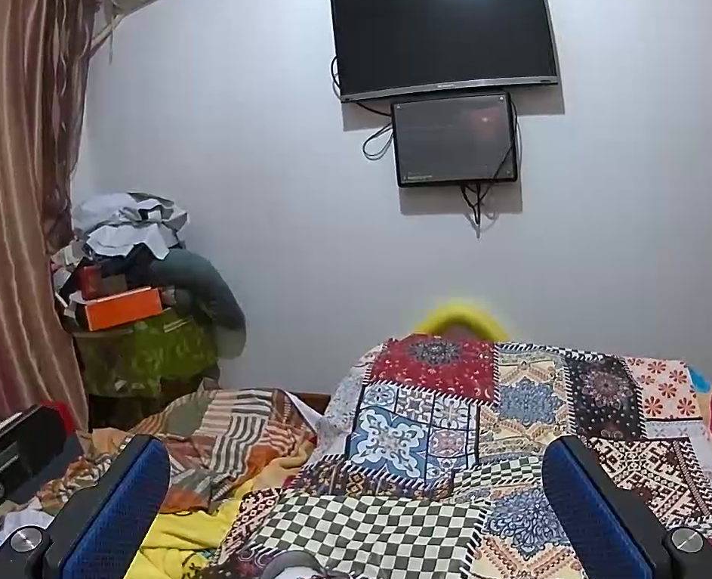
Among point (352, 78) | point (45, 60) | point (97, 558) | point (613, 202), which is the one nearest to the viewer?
point (97, 558)

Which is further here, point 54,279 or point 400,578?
point 54,279

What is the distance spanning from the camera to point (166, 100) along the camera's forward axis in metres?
1.792

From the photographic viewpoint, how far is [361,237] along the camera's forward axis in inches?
65.52

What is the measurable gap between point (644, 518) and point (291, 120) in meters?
1.737

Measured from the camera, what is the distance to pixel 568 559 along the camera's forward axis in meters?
0.372

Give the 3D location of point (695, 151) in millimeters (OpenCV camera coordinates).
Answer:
(1132, -477, 1213)

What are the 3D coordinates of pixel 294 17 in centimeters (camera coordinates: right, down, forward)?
(-23.1, -103.7, 155.0)

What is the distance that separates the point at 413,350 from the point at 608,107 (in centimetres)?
107.7

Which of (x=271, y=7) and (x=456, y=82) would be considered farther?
(x=271, y=7)

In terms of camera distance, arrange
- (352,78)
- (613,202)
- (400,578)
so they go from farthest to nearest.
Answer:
(352,78) > (613,202) > (400,578)

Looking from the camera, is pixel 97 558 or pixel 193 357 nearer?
pixel 97 558

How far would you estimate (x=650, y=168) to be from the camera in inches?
50.59

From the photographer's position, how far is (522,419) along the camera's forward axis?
2.454 feet

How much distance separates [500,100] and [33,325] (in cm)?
186.9

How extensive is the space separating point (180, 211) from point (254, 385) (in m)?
0.798

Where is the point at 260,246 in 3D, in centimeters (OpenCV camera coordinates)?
(-36.9, -17.1, 179.1)

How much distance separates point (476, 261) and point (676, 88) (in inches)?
37.65

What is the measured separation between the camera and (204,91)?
172.9 centimetres

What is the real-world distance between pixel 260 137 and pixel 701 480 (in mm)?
1709

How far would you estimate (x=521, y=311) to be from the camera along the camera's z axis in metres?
1.545

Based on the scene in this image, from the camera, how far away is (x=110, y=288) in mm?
1510

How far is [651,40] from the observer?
1175 millimetres
